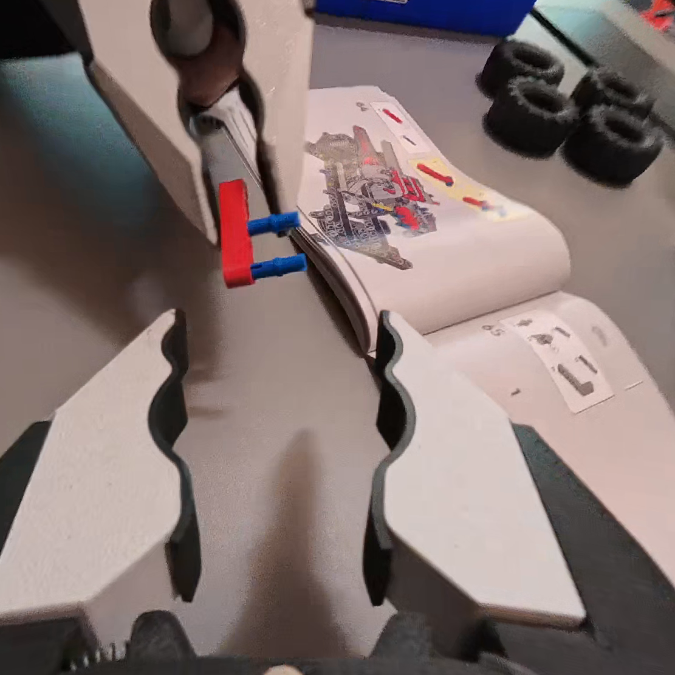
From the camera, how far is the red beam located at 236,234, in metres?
0.143

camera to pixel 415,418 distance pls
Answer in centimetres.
9.3

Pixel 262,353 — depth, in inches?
7.9

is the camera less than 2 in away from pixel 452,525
Nope.

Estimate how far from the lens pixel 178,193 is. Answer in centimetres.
14.6

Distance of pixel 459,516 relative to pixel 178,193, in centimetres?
12.1

